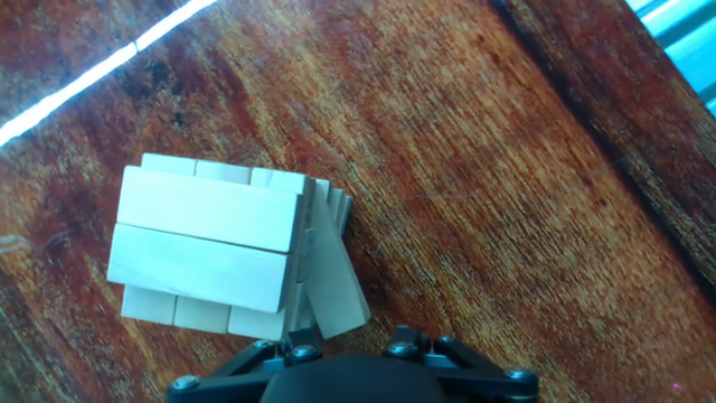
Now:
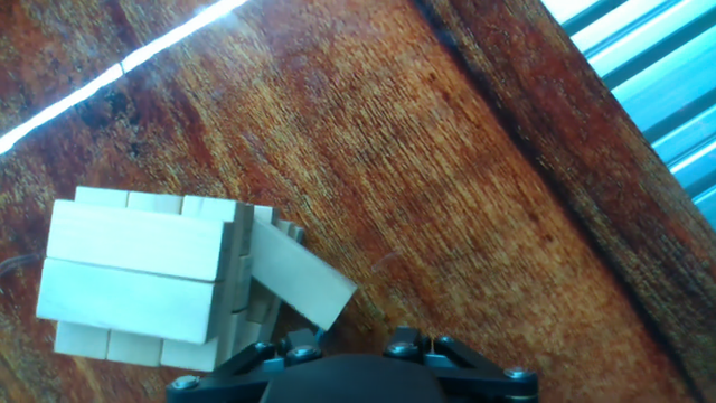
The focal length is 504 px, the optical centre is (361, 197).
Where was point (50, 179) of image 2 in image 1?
[94, 150]
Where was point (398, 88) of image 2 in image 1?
[445, 52]
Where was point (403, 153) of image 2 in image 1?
[451, 119]
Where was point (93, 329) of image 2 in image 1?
[161, 295]
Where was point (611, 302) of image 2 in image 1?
[664, 266]
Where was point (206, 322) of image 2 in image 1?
[279, 293]
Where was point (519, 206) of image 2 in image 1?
[572, 170]
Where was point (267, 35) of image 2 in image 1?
[308, 0]
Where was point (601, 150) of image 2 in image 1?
[655, 112]
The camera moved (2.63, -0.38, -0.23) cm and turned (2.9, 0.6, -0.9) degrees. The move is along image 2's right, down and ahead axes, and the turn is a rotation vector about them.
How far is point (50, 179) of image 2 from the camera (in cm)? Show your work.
Match in image 1: (94, 150)
Lens distortion: small
Corrected for the turn = (94, 150) rotated by (-2.9, -0.6, 0.9) degrees = (89, 171)
Disparity in x = 89 - 50 = 39 px
Pixels from centre = 89 - 361 = -272 px
Depth = (focal length * move right - pixels from centre * move ahead) / disparity = (504 * 2.63 - (-272) * (-0.23)) / 39 = (1325.52 - 62.56) / 39 = 1262.96 / 39 = 32.4 cm
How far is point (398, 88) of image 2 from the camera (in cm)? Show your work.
Match in image 1: (445, 52)
Lens distortion: small
Corrected for the turn = (445, 52) rotated by (-2.9, -0.6, 0.9) degrees = (441, 81)
Disparity in x = 441 - 398 = 43 px
Pixels from centre = 441 - 361 = 80 px
Depth = (focal length * move right - pixels from centre * move ahead) / disparity = (504 * 2.63 - 80 * (-0.23)) / 43 = (1325.52 - (-18.4)) / 43 = 1343.92 / 43 = 31.3 cm
